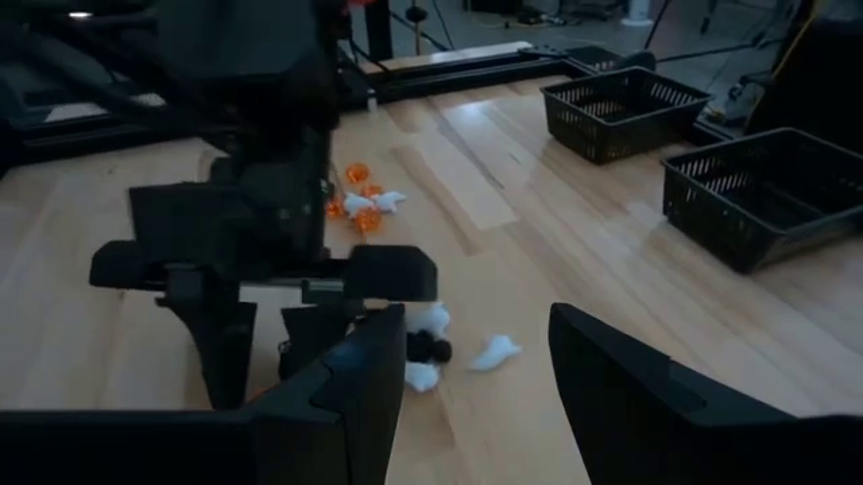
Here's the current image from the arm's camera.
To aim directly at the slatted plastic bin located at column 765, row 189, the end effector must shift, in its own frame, down.
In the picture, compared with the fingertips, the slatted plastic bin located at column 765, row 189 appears higher.
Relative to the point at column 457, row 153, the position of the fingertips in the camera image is lower.
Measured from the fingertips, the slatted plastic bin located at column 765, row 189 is 432 mm away.
